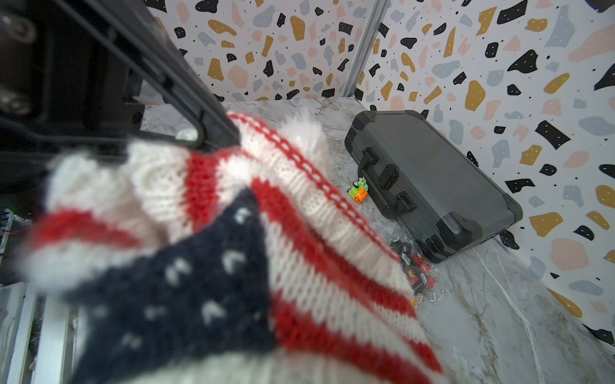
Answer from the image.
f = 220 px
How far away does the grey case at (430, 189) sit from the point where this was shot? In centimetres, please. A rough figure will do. 38 centimetres
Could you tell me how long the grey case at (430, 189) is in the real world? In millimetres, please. 329 millimetres
